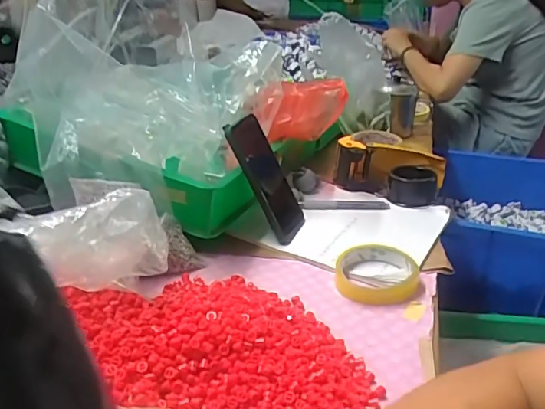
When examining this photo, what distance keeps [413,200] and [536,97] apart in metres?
1.057

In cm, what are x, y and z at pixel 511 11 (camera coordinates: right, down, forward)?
(81.1, -65.4, 168.1)

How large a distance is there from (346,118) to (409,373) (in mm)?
628

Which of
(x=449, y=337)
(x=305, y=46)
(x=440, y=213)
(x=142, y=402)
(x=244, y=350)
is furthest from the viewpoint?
(x=305, y=46)

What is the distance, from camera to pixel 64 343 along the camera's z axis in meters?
0.146

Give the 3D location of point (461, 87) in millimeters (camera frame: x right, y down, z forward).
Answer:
(593, -367, 1568)

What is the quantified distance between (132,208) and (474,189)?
4.047 feet

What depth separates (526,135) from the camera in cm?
160.1

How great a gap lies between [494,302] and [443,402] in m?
0.892

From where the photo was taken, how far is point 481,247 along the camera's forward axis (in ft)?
3.485

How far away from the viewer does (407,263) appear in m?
0.604

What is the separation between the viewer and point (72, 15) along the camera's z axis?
25.56 inches

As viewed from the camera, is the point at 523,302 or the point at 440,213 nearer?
the point at 440,213

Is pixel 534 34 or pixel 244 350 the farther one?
pixel 534 34

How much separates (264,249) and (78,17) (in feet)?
1.248

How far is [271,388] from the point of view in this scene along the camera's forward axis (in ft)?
1.427

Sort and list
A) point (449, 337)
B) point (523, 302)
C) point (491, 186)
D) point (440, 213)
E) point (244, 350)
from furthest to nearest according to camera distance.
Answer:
point (491, 186)
point (523, 302)
point (449, 337)
point (440, 213)
point (244, 350)

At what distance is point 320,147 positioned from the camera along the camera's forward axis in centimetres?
100.7

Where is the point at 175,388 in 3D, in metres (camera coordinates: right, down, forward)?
(-0.083, 0.157, 0.437)

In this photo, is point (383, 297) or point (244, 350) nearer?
point (244, 350)

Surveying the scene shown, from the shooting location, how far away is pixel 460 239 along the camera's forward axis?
106.3 centimetres

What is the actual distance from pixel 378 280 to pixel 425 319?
0.069 m

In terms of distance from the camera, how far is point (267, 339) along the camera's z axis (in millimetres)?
471
